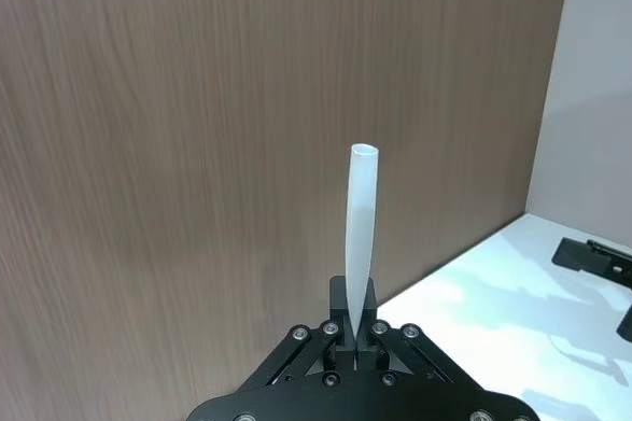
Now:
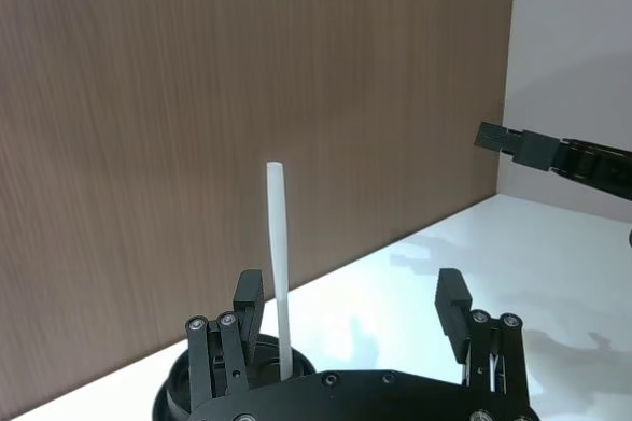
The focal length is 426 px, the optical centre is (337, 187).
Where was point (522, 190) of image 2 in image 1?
[553, 212]
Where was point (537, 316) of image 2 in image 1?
[578, 380]
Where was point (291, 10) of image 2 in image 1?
[340, 60]
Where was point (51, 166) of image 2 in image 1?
[92, 262]
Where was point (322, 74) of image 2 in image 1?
[368, 123]
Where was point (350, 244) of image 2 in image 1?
[383, 285]
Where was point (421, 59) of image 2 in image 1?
[466, 91]
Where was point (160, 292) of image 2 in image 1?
[201, 363]
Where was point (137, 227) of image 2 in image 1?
[179, 307]
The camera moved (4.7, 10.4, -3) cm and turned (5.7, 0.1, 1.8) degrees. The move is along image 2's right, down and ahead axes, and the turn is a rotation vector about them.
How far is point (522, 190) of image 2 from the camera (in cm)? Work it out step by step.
Match in image 1: (553, 212)
Lens distortion: small
Without the rotation = (553, 212) rotated by (-5.7, -0.1, -1.8) degrees = (556, 248)
Disparity in y = 248 − 190 = 58 px
Pixels from centre = 248 − 187 = 61 px
Depth = (focal length × move down − pixels from centre × move ahead) / disparity = (426 × 10.4 − 61 × (-3)) / 58 = (4430.4 − (-183)) / 58 = 4613.4 / 58 = 79.5 cm
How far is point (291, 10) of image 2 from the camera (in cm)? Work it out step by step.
Match in image 1: (340, 60)
Lens distortion: small
Without the rotation = (340, 60) rotated by (-5.7, -0.1, -1.8) degrees = (336, 105)
Disparity in y = 105 − 10 = 95 px
Pixels from centre = 105 − 187 = -82 px
Depth = (focal length × move down − pixels from centre × move ahead) / disparity = (426 × 10.4 − (-82) × (-3)) / 95 = (4430.4 − 246) / 95 = 4184.4 / 95 = 44.0 cm
